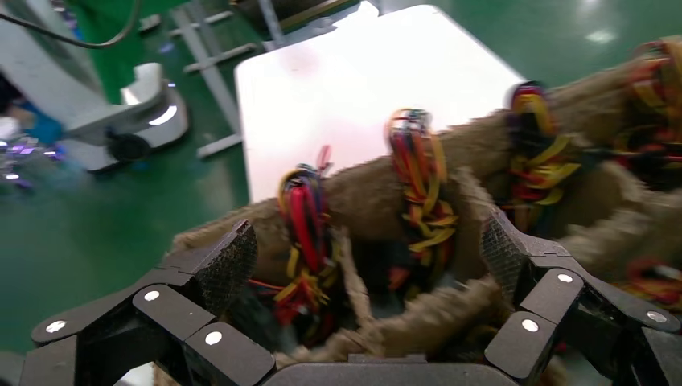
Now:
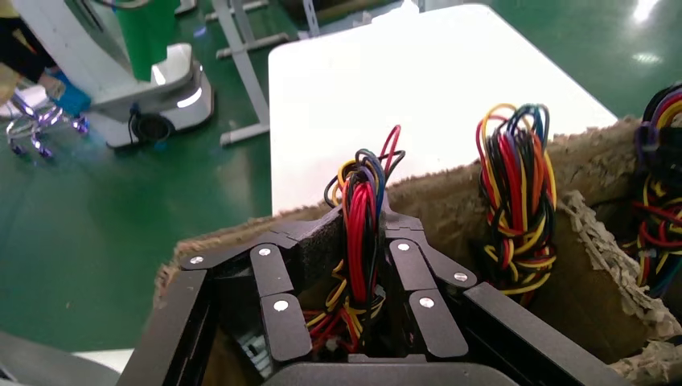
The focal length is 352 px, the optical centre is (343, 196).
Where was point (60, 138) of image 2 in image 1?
[36, 168]
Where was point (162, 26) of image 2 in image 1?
[126, 48]
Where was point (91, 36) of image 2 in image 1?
[57, 64]
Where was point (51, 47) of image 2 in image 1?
[17, 78]
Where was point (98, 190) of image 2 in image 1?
[81, 216]
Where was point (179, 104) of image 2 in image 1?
[153, 123]
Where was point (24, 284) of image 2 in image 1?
[15, 316]
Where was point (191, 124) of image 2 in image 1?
[168, 141]
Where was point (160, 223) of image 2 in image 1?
[147, 241]
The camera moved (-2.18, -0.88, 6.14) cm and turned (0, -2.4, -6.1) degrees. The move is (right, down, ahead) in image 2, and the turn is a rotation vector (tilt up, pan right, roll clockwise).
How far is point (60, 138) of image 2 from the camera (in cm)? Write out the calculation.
In image 1: (36, 168)
Lens distortion: small
With the camera's turn undone = (36, 168) rotated by (0, 2.4, 6.1) degrees = (66, 138)
Parallax in x = 66 - 60 = 6 px, too small to triangulate
Estimated depth ~ 211.1 cm
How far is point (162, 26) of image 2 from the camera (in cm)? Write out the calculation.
In image 1: (126, 48)
Lens distortion: small
With the camera's turn undone = (126, 48) rotated by (0, 2.4, 6.1) degrees = (162, 31)
Parallax in y = 31 - 26 = 5 px, too small to triangulate
Estimated depth ~ 130.7 cm
